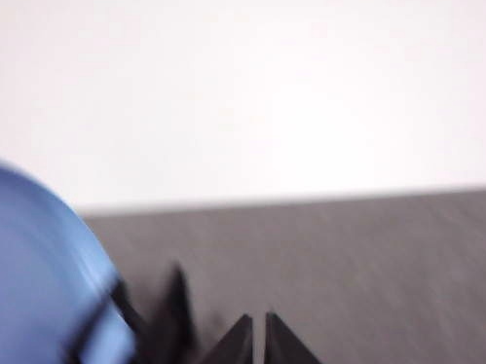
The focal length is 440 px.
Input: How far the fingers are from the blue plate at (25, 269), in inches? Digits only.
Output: 11.7
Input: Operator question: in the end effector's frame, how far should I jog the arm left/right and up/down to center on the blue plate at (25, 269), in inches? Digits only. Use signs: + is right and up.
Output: -7.3, -3.6
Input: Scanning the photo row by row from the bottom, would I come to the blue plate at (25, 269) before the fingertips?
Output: no
